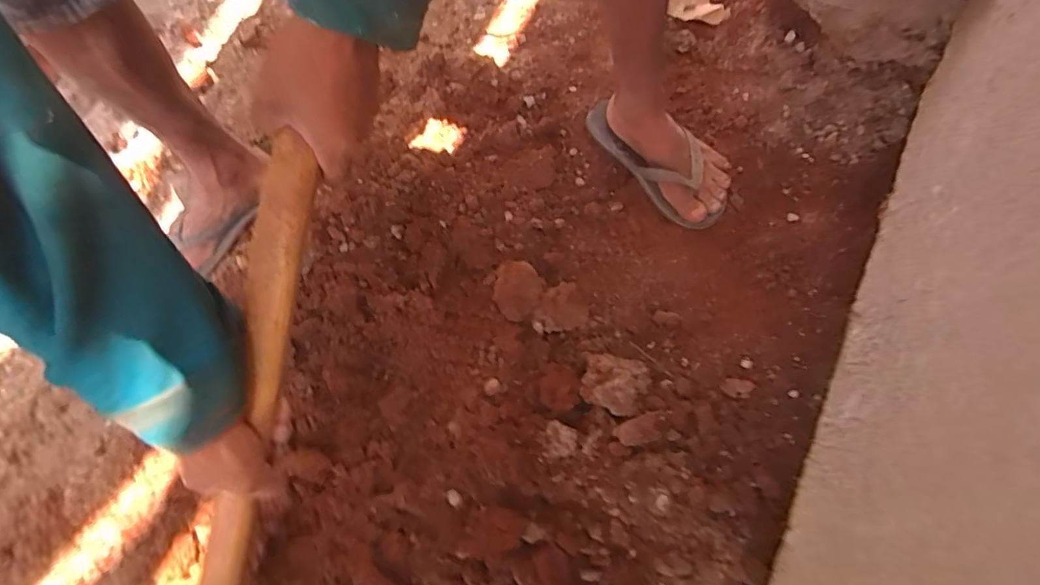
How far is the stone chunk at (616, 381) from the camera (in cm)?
61.1
